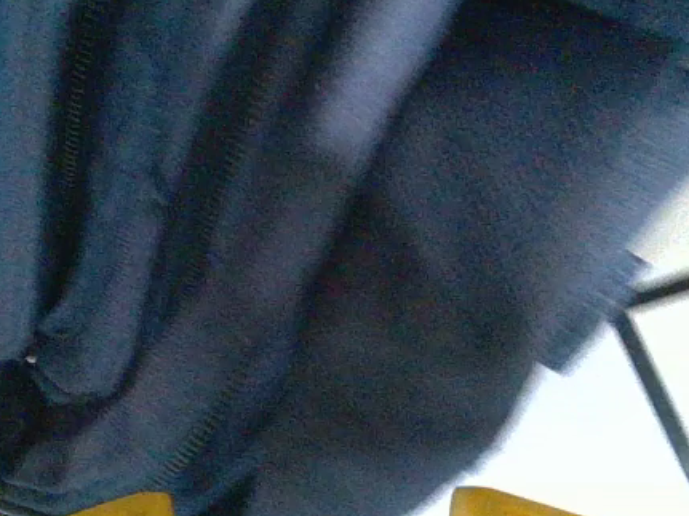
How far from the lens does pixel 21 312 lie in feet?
0.55

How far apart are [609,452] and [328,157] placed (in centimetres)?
8.5

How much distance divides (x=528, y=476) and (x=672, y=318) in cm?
5.1

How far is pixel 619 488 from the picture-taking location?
0.432 ft

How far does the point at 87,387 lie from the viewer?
6.51 inches

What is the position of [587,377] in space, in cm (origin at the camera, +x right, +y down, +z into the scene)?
(4.9, 2.5, 13.1)

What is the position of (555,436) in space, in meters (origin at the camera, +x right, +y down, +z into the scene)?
(0.046, 0.039, 0.139)

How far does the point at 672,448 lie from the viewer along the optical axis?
123 millimetres

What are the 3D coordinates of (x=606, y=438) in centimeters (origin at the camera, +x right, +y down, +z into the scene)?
(5.4, 3.7, 13.1)

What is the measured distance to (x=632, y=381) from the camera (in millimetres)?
125

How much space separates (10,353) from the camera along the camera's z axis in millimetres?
180

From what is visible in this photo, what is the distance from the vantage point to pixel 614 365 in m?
0.13

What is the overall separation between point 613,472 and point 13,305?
154 millimetres

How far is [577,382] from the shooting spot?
133 millimetres

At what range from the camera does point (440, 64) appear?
106mm
